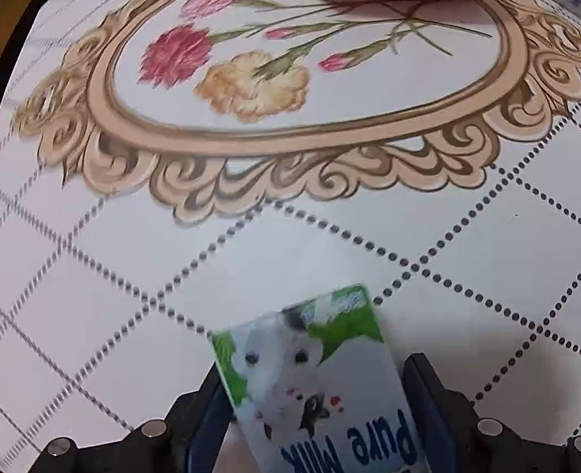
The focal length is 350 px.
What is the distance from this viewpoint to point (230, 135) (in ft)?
0.503

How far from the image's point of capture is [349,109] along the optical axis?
0.150 m

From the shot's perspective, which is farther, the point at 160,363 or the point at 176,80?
the point at 176,80

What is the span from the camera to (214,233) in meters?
0.143

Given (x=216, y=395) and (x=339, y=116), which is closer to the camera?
(x=216, y=395)

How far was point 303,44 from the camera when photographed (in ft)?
0.532

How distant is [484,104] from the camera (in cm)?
14.5

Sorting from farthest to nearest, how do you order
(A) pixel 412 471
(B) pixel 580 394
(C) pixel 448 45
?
(C) pixel 448 45 > (B) pixel 580 394 > (A) pixel 412 471

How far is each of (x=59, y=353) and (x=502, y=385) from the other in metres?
0.210

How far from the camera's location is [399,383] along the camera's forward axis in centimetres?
8.5

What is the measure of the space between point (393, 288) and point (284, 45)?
5.30 inches

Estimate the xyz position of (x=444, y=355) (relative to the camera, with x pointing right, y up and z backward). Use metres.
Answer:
(0.061, -0.047, -0.121)

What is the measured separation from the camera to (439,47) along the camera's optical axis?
155 mm

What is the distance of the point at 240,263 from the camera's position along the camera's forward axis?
139 millimetres

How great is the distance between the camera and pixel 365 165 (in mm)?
143

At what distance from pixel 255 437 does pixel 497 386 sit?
0.334ft

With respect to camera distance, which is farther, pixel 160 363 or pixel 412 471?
pixel 160 363

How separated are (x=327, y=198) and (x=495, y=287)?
0.081 m

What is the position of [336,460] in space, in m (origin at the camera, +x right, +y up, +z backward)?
(0.012, -0.062, -0.080)

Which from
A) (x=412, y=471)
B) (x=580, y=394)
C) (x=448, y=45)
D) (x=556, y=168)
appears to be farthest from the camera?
(x=448, y=45)

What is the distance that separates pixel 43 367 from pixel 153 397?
73mm

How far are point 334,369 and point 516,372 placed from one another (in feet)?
0.299

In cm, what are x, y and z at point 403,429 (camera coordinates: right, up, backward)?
(3.1, -5.3, -8.0)
